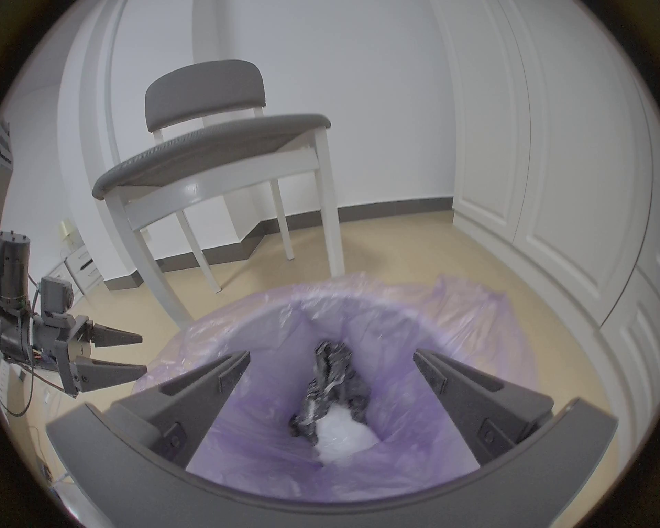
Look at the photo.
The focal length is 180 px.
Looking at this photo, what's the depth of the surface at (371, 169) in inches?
about 34 inches
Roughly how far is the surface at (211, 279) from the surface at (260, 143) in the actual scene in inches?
about 21 inches
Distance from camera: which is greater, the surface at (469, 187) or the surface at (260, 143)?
the surface at (469, 187)
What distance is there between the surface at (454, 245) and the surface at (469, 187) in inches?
about 11 inches
